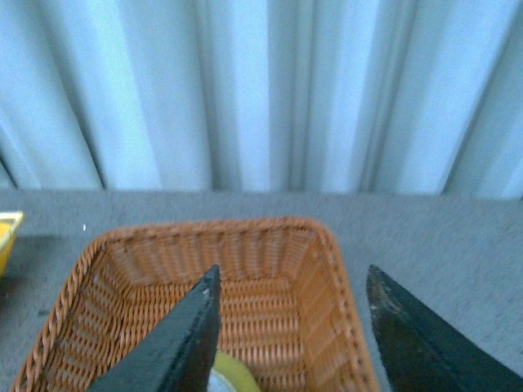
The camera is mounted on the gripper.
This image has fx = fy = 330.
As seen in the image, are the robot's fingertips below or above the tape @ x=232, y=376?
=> above
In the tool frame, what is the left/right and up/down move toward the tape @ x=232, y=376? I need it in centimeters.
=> left by 2.8cm / down by 14.5cm
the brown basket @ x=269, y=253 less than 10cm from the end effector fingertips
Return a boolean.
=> false
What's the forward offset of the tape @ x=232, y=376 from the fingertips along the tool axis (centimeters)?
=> 5.4cm
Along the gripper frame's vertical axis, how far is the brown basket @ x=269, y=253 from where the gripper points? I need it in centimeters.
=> down by 15.2cm
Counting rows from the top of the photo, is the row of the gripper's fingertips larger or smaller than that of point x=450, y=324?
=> smaller
